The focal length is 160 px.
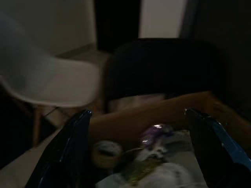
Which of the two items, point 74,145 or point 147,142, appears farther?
point 147,142

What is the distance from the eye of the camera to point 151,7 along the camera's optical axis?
0.52m

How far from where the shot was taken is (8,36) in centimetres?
79.6

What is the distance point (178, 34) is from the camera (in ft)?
1.64

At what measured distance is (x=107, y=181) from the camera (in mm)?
349

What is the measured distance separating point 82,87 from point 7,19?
0.51 meters

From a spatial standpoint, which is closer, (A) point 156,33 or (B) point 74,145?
(B) point 74,145

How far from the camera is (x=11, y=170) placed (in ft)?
2.76

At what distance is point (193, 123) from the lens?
10.1 centimetres

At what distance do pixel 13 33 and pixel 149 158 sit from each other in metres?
0.90

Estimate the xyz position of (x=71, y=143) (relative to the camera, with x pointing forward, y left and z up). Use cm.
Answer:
(7.5, 2.6, -2.4)

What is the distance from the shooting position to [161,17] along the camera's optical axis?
507 mm

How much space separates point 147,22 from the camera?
543 millimetres

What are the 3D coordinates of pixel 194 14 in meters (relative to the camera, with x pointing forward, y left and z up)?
(0.534, -0.227, 0.266)

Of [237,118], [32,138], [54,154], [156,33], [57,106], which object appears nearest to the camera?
[54,154]

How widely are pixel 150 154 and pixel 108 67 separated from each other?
10.66 inches

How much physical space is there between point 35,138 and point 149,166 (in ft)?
2.75

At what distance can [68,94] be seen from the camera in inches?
32.13

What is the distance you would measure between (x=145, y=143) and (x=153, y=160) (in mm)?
82

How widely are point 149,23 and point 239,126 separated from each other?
1.342 feet

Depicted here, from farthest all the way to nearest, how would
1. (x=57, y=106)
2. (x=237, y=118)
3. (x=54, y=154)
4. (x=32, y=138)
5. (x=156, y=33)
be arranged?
1. (x=32, y=138)
2. (x=57, y=106)
3. (x=156, y=33)
4. (x=237, y=118)
5. (x=54, y=154)

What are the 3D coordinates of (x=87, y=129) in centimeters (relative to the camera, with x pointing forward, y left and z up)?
(10.3, 2.6, -2.3)

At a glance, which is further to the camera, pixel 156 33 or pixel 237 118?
pixel 156 33
